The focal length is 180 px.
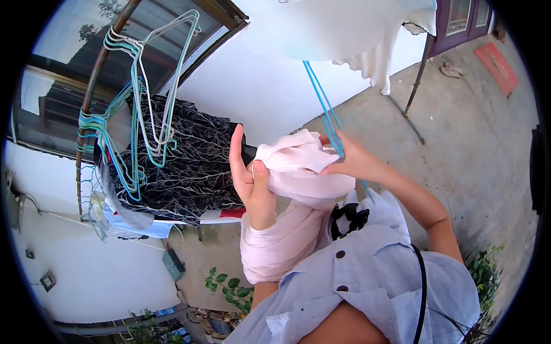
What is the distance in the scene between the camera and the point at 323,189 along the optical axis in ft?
1.153

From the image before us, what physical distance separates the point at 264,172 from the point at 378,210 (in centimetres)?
33.8

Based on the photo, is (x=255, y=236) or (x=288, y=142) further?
(x=255, y=236)

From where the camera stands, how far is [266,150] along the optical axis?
0.211 meters

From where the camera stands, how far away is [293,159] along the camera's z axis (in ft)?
0.704

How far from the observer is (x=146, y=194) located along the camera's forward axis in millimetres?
377

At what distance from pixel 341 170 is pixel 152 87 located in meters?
1.208

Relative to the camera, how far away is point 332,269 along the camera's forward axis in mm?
219

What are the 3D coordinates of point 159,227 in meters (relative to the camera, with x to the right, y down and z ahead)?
(-0.522, 0.260, 0.642)

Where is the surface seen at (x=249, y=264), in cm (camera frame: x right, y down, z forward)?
(-5.2, 19.3, 32.1)

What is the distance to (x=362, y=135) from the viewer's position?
1296 millimetres

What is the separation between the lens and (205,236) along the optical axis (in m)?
1.929

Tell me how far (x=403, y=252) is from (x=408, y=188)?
133mm

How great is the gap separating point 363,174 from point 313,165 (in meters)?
0.102

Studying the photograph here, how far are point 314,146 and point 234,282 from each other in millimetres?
945

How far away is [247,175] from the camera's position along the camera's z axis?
23.0cm

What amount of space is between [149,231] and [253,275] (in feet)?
2.055

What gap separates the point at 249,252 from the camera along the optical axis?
12.13 inches

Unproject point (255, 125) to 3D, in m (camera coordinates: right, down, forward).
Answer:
(-0.120, -0.276, 1.078)
